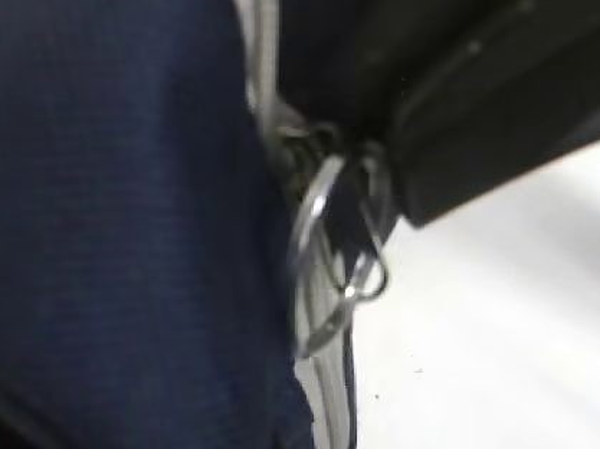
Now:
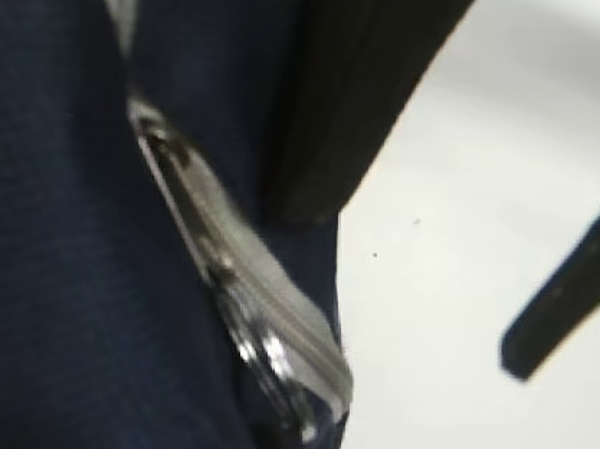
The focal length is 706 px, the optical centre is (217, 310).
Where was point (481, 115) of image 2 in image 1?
[490, 281]
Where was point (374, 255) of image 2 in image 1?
[376, 396]
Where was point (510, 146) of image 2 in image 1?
[514, 313]
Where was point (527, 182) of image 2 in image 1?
[527, 349]
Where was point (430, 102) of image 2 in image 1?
[446, 262]
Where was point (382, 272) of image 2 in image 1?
[386, 413]
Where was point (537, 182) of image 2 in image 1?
[536, 351]
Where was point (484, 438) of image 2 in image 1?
out of view
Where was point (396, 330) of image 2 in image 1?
out of view
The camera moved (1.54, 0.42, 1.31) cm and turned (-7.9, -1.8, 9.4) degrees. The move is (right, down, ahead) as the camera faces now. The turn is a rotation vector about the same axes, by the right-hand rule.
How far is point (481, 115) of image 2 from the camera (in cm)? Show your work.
Match in image 1: (490, 281)
Lens distortion: small
Corrected for the turn = (490, 281) rotated by (7.9, 1.8, -9.4) degrees = (505, 134)
Shift in x = 505 - 481 = 24 px
Pixels from centre = 505 - 217 = 288 px
Depth = (focal length * move right - pixels from centre * move ahead) / shift = (706 * 1.54 - 288 * 1.31) / 24 = (1087.24 - 377.28) / 24 = 709.96 / 24 = 29.6 cm
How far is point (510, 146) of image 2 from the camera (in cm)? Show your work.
Match in image 1: (514, 313)
Lens distortion: small
Corrected for the turn = (514, 313) rotated by (7.9, 1.8, -9.4) degrees = (533, 163)
Shift in x = 533 - 510 = 23 px
Pixels from centre = 533 - 217 = 316 px
Depth = (focal length * move right - pixels from centre * move ahead) / shift = (706 * 1.54 - 316 * 1.31) / 23 = (1087.24 - 413.96) / 23 = 673.28 / 23 = 29.3 cm
